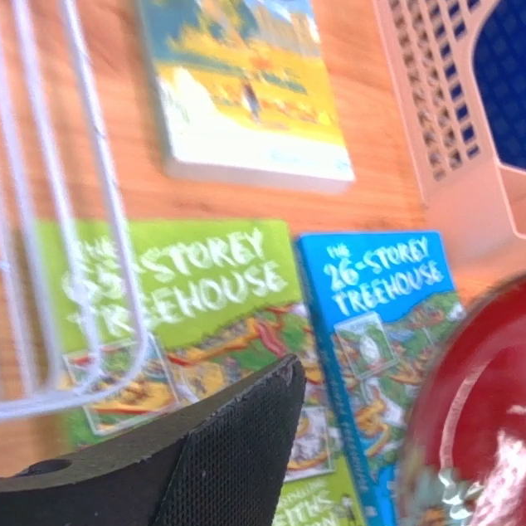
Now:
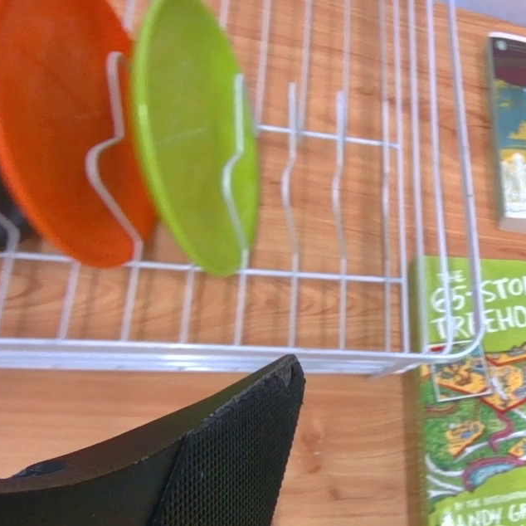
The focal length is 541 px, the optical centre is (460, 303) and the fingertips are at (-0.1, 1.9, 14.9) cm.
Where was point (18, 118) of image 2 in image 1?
out of view
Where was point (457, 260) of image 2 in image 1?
[98, 224]
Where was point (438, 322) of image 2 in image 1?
[77, 318]
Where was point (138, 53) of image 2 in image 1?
out of view
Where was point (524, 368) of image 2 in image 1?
[226, 362]
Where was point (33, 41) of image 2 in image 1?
out of view
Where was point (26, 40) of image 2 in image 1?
out of view
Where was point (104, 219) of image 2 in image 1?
out of view
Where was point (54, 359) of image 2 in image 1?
out of view
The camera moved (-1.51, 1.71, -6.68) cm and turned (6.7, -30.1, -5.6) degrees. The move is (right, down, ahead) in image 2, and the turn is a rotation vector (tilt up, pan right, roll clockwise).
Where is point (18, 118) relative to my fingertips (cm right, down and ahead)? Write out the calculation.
In image 1: out of view, so can't triangulate
Depth by eye ≈ 22.4 cm
Right of the camera ≈ -18.6 cm
Down from the camera ≈ -7.8 cm
From the fingertips = (right, down, depth) - fingertips = (-18.6, -7.8, 22.4) - (-0.1, 1.9, 14.9) = (-18.5, -9.7, 7.5) cm
Between the fingers? no
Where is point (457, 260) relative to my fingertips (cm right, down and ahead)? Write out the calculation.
In image 1: (98, 224)
Lens distortion: small, but the shift is too small to rely on once the turn is undone
Depth by eye ≈ 38.6 cm
Right of the camera = (x - centre x) · depth / focal length = (457 - 460) · 38.6 / 541 = -0.2 cm
Down from the camera = (y - centre y) · depth / focal length = (260 - 303) · 38.6 / 541 = -3.1 cm
From the fingertips = (right, down, depth) - fingertips = (-0.2, -3.1, 38.6) - (-0.1, 1.9, 14.9) = (-0.1, -5.0, 23.7) cm
Between the fingers? no
